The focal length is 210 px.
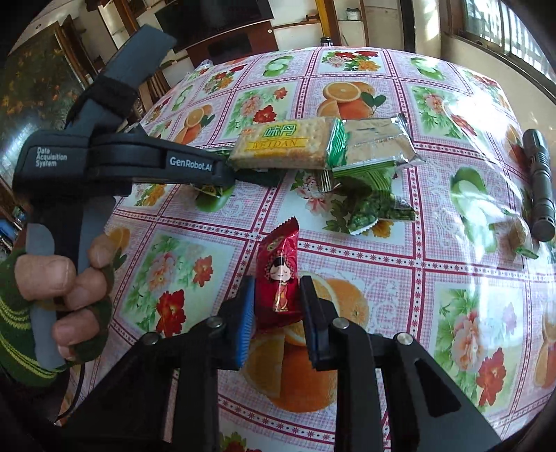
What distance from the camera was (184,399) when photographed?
0.04 m

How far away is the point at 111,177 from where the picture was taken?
0.07 m

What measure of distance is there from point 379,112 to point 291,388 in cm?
25.4

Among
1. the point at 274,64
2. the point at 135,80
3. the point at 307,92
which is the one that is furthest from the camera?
the point at 274,64

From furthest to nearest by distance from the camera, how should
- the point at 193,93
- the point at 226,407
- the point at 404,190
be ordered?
the point at 193,93 → the point at 404,190 → the point at 226,407

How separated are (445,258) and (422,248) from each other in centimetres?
2.0

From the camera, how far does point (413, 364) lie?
5.0cm

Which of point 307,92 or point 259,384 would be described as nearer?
point 259,384

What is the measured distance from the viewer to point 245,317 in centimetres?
8.4

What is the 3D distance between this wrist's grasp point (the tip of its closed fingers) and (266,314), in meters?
0.03

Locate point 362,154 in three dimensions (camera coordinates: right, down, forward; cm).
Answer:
(6.9, -6.0, 15.4)

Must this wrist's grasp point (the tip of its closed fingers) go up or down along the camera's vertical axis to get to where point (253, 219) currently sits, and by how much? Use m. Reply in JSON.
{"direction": "up", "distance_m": 0.045}

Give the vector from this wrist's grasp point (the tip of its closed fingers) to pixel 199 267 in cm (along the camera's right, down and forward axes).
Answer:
(-6.1, -0.6, 3.1)

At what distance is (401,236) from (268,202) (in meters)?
0.11

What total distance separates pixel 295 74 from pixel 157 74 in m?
2.87

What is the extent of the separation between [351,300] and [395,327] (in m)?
0.03

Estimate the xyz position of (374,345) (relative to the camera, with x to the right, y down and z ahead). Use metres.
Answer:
(0.039, 0.045, 0.068)

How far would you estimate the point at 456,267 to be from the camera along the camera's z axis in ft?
0.35

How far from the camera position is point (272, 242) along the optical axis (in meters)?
0.13

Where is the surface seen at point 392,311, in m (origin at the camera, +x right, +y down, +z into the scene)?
(0.071, 0.050, 0.110)

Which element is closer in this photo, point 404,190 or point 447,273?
point 447,273

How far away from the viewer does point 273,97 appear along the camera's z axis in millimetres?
250

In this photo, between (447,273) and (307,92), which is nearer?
(447,273)

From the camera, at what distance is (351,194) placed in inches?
6.40

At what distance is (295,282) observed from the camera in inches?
4.44

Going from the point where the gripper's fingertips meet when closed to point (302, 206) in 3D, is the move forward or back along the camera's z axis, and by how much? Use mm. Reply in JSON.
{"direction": "forward", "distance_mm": 38}

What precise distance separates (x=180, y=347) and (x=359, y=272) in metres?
0.11
